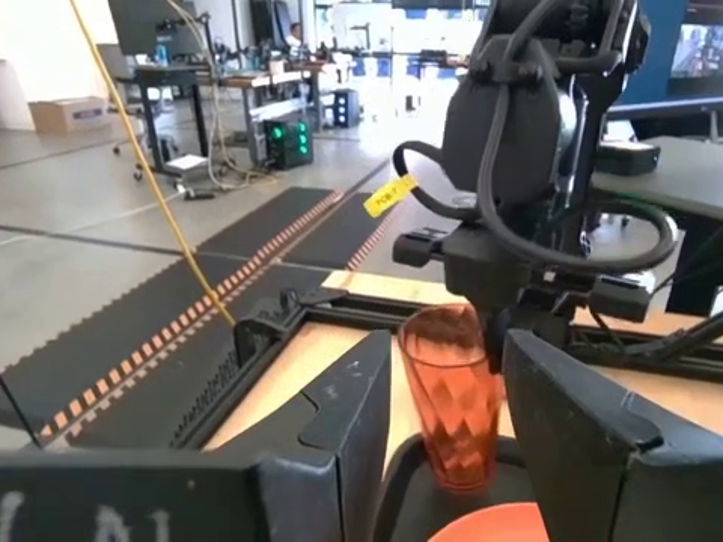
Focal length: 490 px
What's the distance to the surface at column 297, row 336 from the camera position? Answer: 0.729 meters
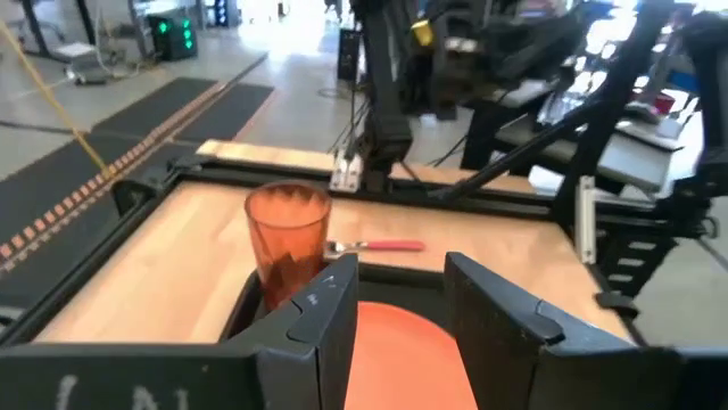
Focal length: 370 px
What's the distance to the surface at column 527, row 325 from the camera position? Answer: 0.062 meters
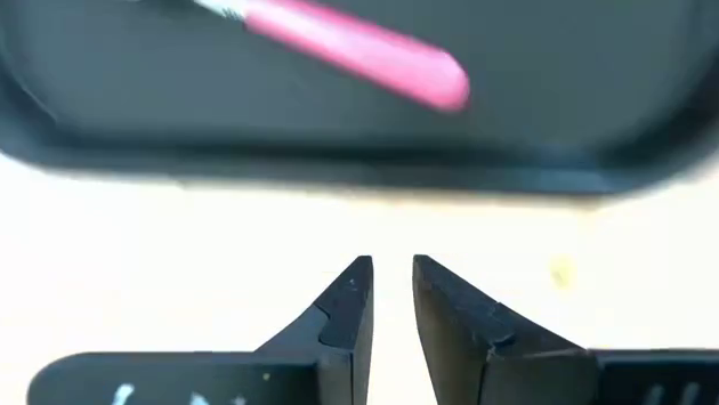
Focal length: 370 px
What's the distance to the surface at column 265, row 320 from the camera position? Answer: 0.201 meters
